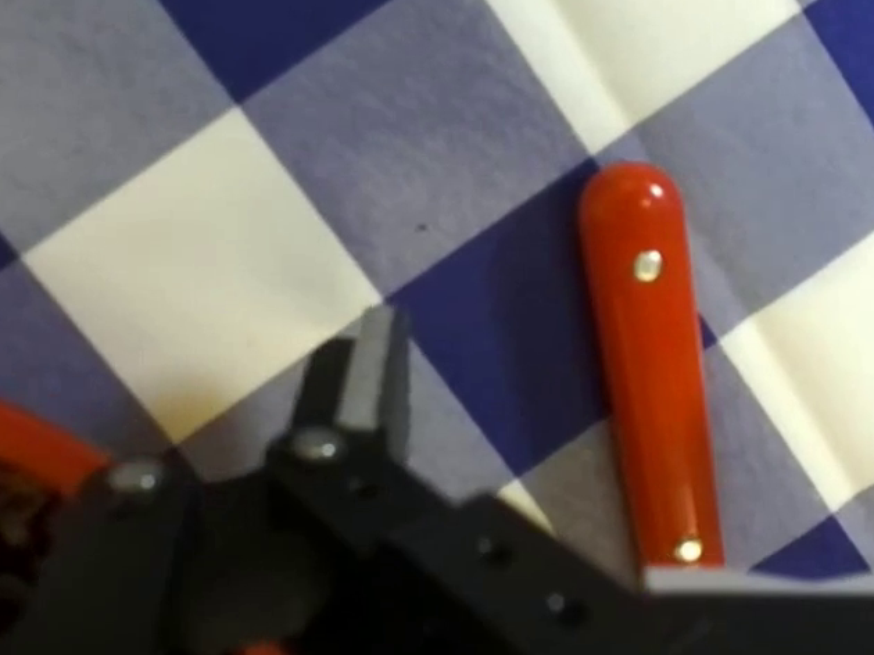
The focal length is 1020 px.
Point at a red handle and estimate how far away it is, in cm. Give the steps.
Location: (633, 214)
Edges: (624, 162), (677, 565)
Span in the image = sqrt((677 - 624)^2 + (565 - 162)^2) = 406 px
Physical span ≈ 7.0 cm
Distance = focal length * physical span / span in the image = 1020 * 7.0 / 406 = 17.6 cm
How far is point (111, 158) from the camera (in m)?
0.165
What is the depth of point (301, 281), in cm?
17.1
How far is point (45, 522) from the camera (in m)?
0.152
